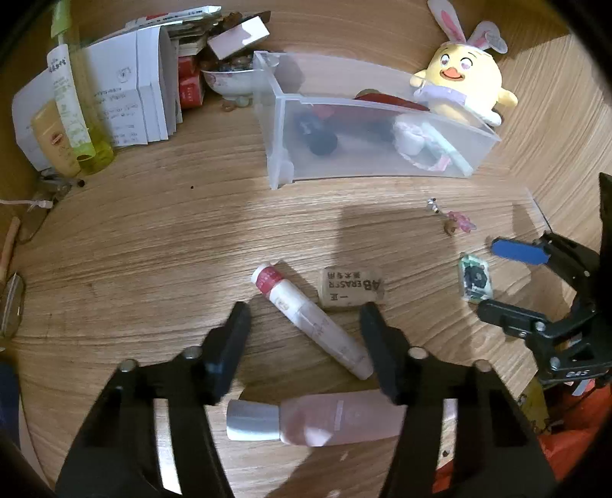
Depth-wise, of the bowl and the red cap, the nearer is the red cap.
Between the pink tube and the tan eraser, the one that lies farther from the camera is the tan eraser.
From one end to the other, the tan eraser is roughly 0.039 m.
